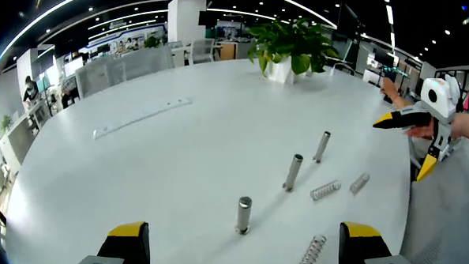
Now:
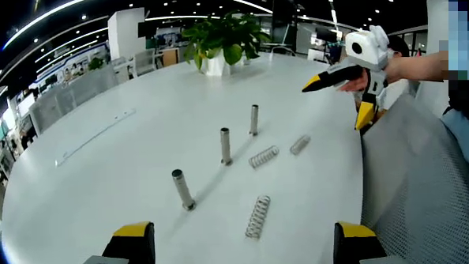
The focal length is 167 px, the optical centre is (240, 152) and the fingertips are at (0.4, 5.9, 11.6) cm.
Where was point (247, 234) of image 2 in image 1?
out of view
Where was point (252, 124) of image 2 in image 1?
[318, 151]
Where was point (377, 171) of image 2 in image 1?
[417, 221]
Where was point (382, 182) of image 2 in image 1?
[418, 233]
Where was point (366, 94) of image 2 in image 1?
[432, 147]
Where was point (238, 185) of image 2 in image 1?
[296, 216]
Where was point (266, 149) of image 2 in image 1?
[329, 183]
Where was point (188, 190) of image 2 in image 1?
[248, 217]
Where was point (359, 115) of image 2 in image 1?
[423, 167]
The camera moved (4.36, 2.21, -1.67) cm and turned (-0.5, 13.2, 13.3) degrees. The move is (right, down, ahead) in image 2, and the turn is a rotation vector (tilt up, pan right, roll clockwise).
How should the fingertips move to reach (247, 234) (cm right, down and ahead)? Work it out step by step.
In image 1: out of view, so can't triangulate
Depth: about 16.2 cm
Right of the camera: about 0.7 cm
Down from the camera: about 8.6 cm
From the fingertips = (right, down, depth) - fingertips = (0.7, 8.6, 16.2) - (0.4, 5.9, 11.6) = (0.3, 2.7, 4.6) cm
Between the fingers? no
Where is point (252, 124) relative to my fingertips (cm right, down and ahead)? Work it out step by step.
In image 1: (318, 151)
Lens distortion: too large to triangulate
Depth: about 29.4 cm
Right of the camera: about 2.1 cm
Down from the camera: about -5.1 cm
From the fingertips = (right, down, depth) - fingertips = (2.1, -5.1, 29.4) - (0.4, 5.9, 11.6) = (1.7, -11.0, 17.8) cm
Between the fingers? no
